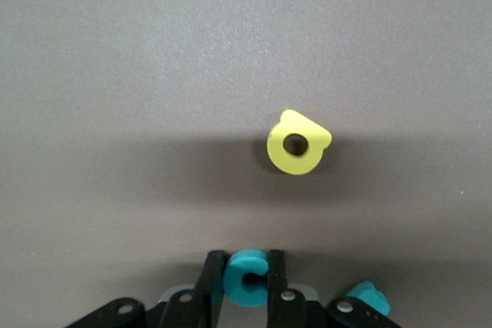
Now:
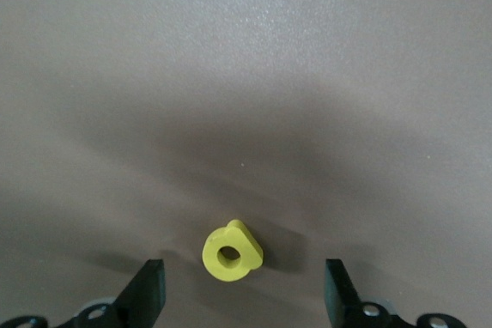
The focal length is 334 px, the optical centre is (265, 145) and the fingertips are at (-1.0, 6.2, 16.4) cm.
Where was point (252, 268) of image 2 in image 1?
[324, 147]
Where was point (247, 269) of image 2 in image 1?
[320, 150]
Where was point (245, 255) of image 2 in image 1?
[311, 135]
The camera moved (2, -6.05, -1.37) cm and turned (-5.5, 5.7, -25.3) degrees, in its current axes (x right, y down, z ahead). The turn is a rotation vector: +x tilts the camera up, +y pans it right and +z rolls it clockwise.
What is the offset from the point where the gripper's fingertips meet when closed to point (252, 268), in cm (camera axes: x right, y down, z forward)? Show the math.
In image 1: (324, 147)
Lens distortion: small
Corrected for the turn = (324, 147) rotated by (5.5, -5.7, 25.3) degrees = (292, 134)
Shift in y = 134 - 268 = -134 px
Pixels from centre = 134 - 145 = -11 px
Depth = (focal length · move down - pixels from centre · move ahead) / shift = (334 · (-6.05) - (-11) · (-1.37)) / (-134) = (-2020.7 - 15.07) / (-134) = -2035.77 / (-134) = 15.2 cm
Right of the camera = (x - centre x) · depth / focal length = (252 - 265) · 15.2 / 334 = -0.6 cm
Down from the camera = (y - centre y) · depth / focal length = (268 - 145) · 15.2 / 334 = 5.6 cm
Offset = (right, down, depth) - fingertips = (-0.6, 5.6, 15.2) - (-1.0, 6.2, 16.4) = (0.4, -0.6, -1.2) cm
Would closing now pinch that exact spot? yes
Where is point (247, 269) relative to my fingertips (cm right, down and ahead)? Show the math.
In image 1: (320, 150)
Lens distortion: small
Corrected for the turn = (320, 150) rotated by (5.5, -5.7, 25.3) degrees = (287, 135)
Shift in y = 135 - 269 = -134 px
Pixels from centre = 135 - 145 = -10 px
Depth = (focal length · move down - pixels from centre · move ahead) / shift = (334 · (-6.05) - (-10) · (-1.37)) / (-134) = (-2020.7 - 13.7) / (-134) = -2034.4 / (-134) = 15.2 cm
Right of the camera = (x - centre x) · depth / focal length = (247 - 265) · 15.2 / 334 = -0.8 cm
Down from the camera = (y - centre y) · depth / focal length = (269 - 145) · 15.2 / 334 = 5.6 cm
Offset = (right, down, depth) - fingertips = (-0.8, 5.6, 15.2) - (-1.0, 6.2, 16.4) = (0.2, -0.6, -1.2) cm
Would closing now pinch that exact spot? yes
